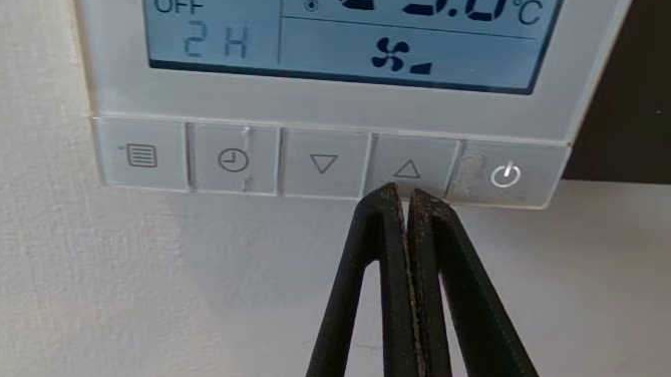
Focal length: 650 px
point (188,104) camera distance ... 4.3 inches.
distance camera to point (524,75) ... 4.3 inches.
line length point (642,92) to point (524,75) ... 1.1 inches.
